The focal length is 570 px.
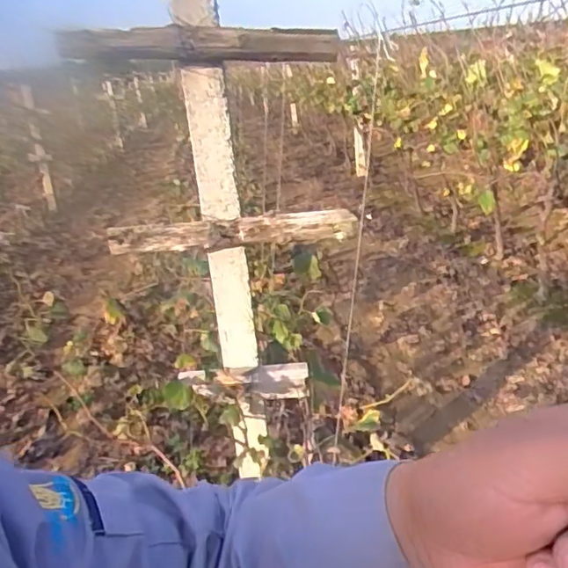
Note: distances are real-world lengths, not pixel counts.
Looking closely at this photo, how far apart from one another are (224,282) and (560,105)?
190.8cm

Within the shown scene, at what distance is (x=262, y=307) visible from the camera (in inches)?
55.91

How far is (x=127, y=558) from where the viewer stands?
0.311 meters

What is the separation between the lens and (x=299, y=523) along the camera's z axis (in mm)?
319

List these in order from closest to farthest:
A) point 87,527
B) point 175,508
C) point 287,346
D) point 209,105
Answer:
point 87,527 → point 175,508 → point 209,105 → point 287,346

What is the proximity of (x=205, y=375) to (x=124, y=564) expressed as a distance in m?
1.072

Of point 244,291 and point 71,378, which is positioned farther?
point 71,378

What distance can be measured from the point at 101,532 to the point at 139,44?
3.122ft

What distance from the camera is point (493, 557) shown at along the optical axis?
22.4 cm

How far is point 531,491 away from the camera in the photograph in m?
0.192

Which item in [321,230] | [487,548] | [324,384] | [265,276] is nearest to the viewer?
[487,548]

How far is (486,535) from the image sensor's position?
218 mm

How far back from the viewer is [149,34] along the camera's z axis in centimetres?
101.6

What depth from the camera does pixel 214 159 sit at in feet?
4.070

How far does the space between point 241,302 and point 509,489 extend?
4.122ft

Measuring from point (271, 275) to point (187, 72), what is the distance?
3.374 ft

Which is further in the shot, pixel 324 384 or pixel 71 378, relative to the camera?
pixel 71 378

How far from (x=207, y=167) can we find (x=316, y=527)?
103.4cm

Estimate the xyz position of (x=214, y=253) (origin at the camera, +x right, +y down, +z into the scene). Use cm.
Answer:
(-16.9, -7.3, 137.1)

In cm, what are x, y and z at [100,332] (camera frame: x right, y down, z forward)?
(-91.3, 24.3, 282.8)

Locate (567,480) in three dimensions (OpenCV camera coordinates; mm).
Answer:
(92, 64, 185)

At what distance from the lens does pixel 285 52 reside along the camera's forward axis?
1.073 metres
